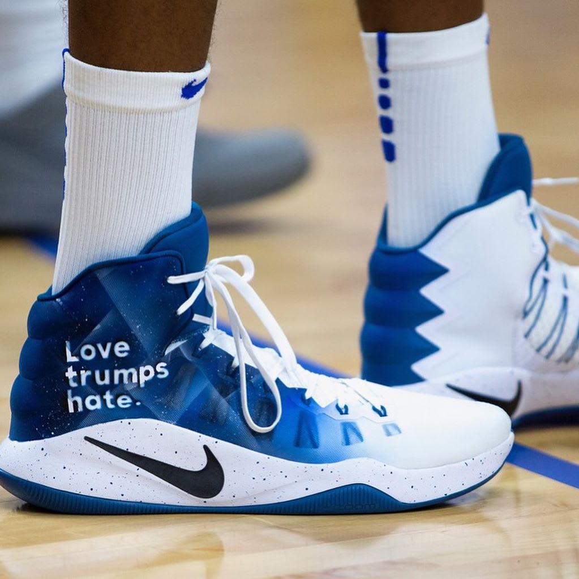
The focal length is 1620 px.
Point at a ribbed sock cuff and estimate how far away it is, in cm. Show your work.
Position in the image: (131, 87)
Edge pixels: (63, 82), (203, 92)
Size in the image = √((203 - 63)² + (92 - 82)²) = 140 px
Actual size ≈ 8.7 cm
Depth = focal length × actual size / size in the image = 1620 × 8.7 / 140 = 100.7 cm
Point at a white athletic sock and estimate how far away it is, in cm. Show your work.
Position in the image: (124, 160)
Edge pixels: (58, 291), (150, 73)
Size in the image = √((150 - 58)² + (291 - 73)²) = 237 px
Actual size ≈ 14.9 cm
Depth = focal length × actual size / size in the image = 1620 × 14.9 / 237 = 101.8 cm
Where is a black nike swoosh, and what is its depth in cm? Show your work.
Position in the image: (176, 474)
Edge pixels: (84, 439), (222, 484)
Size in the image = √((222 - 84)² + (484 - 439)²) = 145 px
Actual size ≈ 9.3 cm
Depth = focal length × actual size / size in the image = 1620 × 9.3 / 145 = 103.9 cm
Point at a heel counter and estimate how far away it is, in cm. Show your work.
Position in the image: (35, 370)
Edge pixels: (20, 439), (50, 301)
Size in the image = √((50 - 20)² + (439 - 301)²) = 141 px
Actual size ≈ 9.1 cm
Depth = focal length × actual size / size in the image = 1620 × 9.1 / 141 = 104.6 cm
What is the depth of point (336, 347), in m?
1.49
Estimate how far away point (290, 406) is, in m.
1.05
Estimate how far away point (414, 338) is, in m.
1.21
